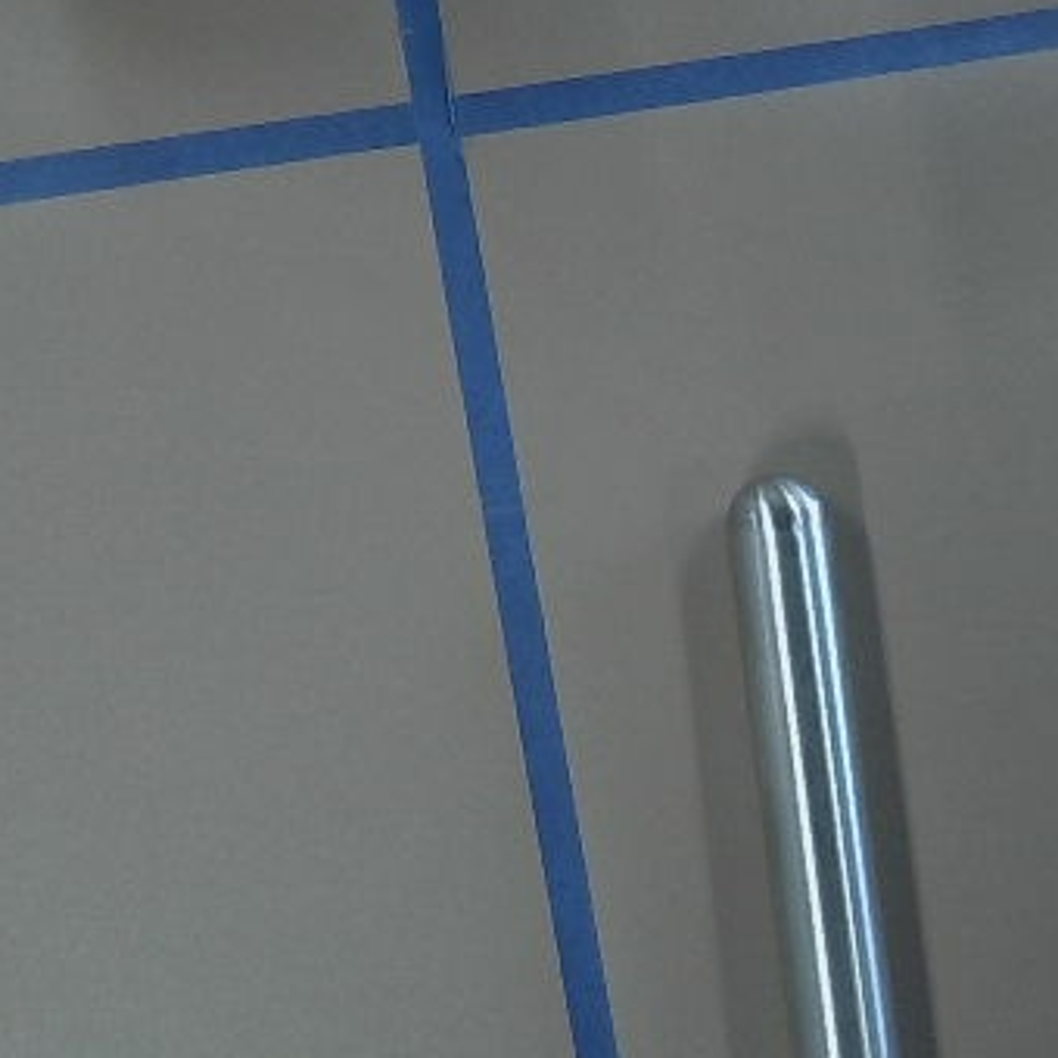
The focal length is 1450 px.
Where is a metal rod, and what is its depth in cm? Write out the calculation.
Pixel: (782, 546)
Edge pixels: (773, 863), (866, 851)
Apparent size = sqrt((866 - 773)^2 + (863 - 851)^2) = 94 px
Physical size: about 2.2 cm
Distance from the camera = focal length * physical size / apparent size = 1450 * 2.2 / 94 = 33.9 cm
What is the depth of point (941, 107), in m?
0.35
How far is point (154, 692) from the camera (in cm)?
33.5
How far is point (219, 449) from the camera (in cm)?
33.6
